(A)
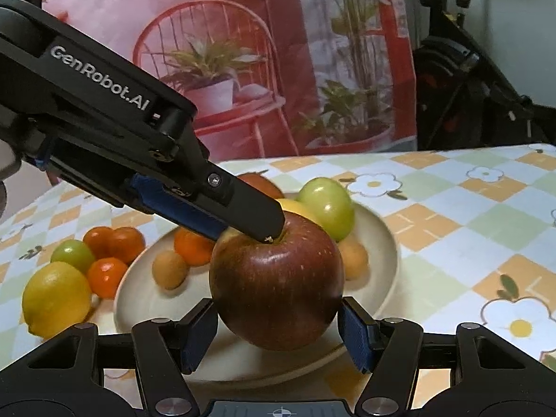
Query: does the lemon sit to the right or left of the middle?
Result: Left
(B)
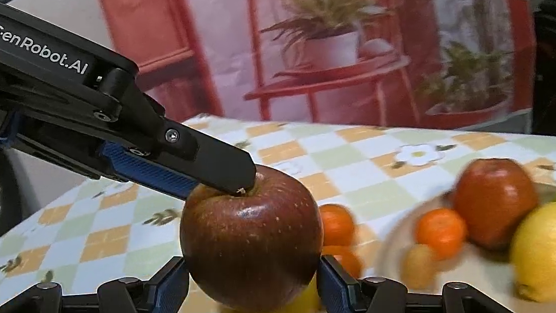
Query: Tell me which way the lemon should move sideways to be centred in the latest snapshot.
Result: Left
